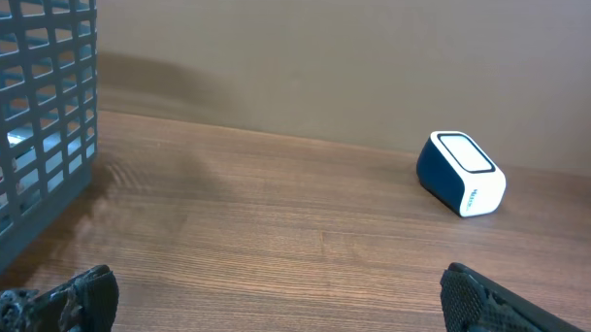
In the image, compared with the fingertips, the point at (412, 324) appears lower.
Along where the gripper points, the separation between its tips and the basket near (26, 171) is 0.171 metres.
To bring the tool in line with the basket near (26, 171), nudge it left.
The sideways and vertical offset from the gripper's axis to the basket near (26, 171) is 0.221 metres left and 0.047 metres down.
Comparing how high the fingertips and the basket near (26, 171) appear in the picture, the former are lower.
